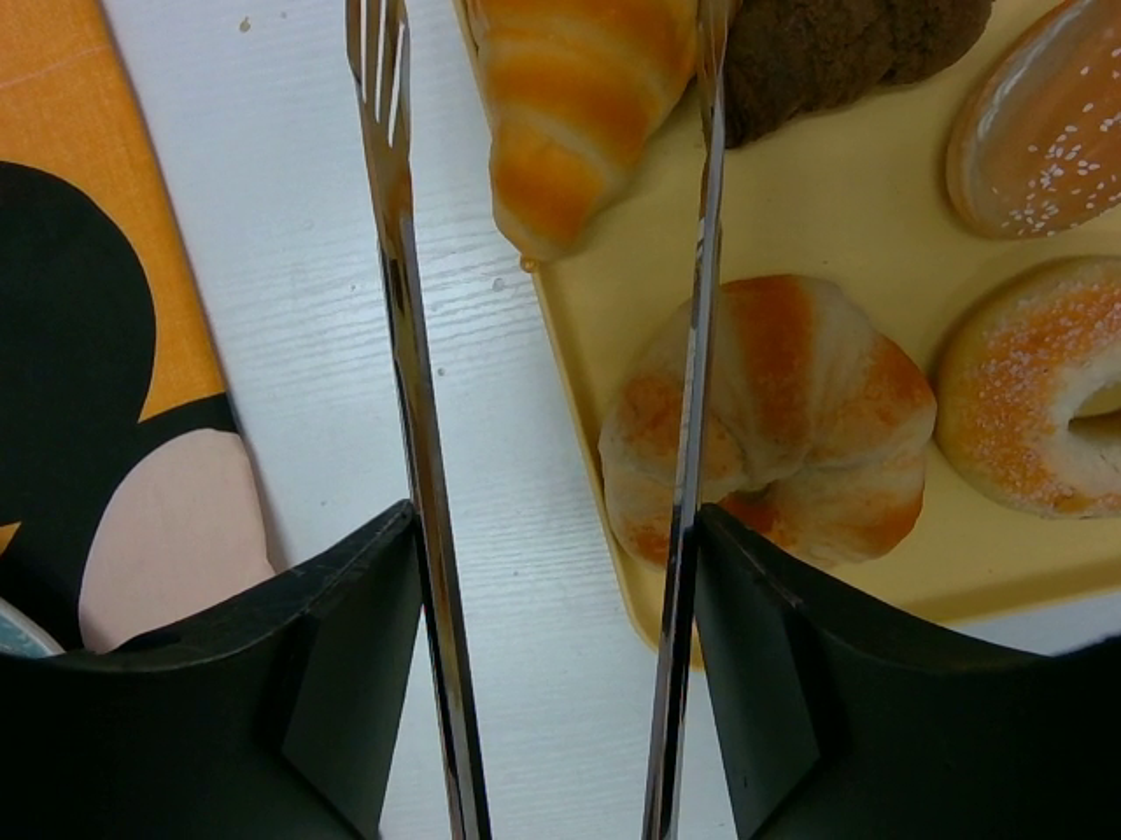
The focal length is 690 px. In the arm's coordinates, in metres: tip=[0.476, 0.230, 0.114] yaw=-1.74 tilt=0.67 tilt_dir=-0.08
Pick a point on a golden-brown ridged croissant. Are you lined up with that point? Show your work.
Golden-brown ridged croissant: at (578, 105)
Where the gripper would land if lowered straight down: (577, 426)
Offset right in the image ≈ 0.002 m
Offset up in the image ≈ 0.096 m
Image right, in the arm's axes = (cos(yaw), sin(yaw)) = (cos(-1.74), sin(-1.74)) = (-0.168, -0.986)
Image up, in the arm's axes = (-sin(yaw), cos(yaw)) = (0.986, -0.168)
Move = offset right · image right + offset up · image up = 0.002 · (-0.168, -0.986) + 0.096 · (0.986, -0.168) = (0.094, -0.018) m
Target = tip + move = (0.476, 0.230) + (0.094, -0.018) = (0.570, 0.212) m
Distance to move = √(0.094² + (-0.018)²) = 0.096 m
Lined up (within 0.02 m)? 0.096 ≥ 0.02, so no
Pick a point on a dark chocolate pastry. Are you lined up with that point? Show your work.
Dark chocolate pastry: at (841, 53)
Where the gripper would land if lowered straight down: (577, 426)
Offset right in the image ≈ 0.076 m
Offset up in the image ≈ 0.112 m
Image right, in the arm's axes = (cos(yaw), sin(yaw)) = (cos(-1.74), sin(-1.74)) = (-0.168, -0.986)
Image up, in the arm's axes = (-sin(yaw), cos(yaw)) = (0.986, -0.168)
Move = offset right · image right + offset up · image up = 0.076 · (-0.168, -0.986) + 0.112 · (0.986, -0.168) = (0.098, -0.094) m
Target = tip + move = (0.476, 0.230) + (0.098, -0.094) = (0.574, 0.136) m
Distance to move = √(0.098² + (-0.094)²) = 0.136 m
Lined up (within 0.02 m)? 0.136 ≥ 0.02, so no
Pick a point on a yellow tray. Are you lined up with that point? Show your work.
Yellow tray: at (824, 210)
Where the gripper would land if lowered straight down: (577, 426)
Offset right in the image ≈ 0.081 m
Offset up in the image ≈ 0.072 m
Image right, in the arm's axes = (cos(yaw), sin(yaw)) = (cos(-1.74), sin(-1.74)) = (-0.168, -0.986)
Image up, in the arm's axes = (-sin(yaw), cos(yaw)) = (0.986, -0.168)
Move = offset right · image right + offset up · image up = 0.081 · (-0.168, -0.986) + 0.072 · (0.986, -0.168) = (0.057, -0.092) m
Target = tip + move = (0.476, 0.230) + (0.057, -0.092) = (0.533, 0.138) m
Distance to move = √(0.057² + (-0.092)²) = 0.108 m
Lined up (within 0.02 m)? 0.108 ≥ 0.02, so no
